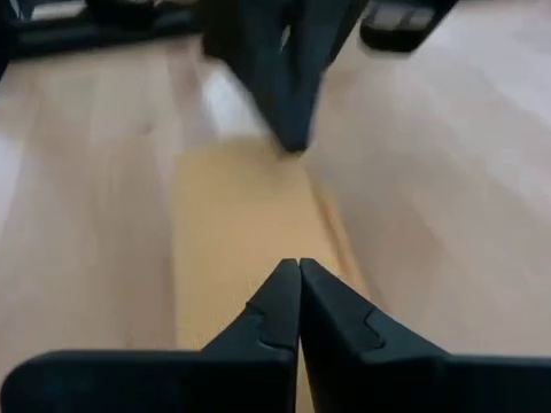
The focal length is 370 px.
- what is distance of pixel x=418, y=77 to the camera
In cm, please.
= 33.3
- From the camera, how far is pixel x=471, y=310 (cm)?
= 17.3
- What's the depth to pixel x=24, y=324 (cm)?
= 17.1
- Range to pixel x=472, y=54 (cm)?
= 36.1
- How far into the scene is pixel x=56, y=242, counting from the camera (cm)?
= 20.6
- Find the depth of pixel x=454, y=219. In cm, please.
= 21.3
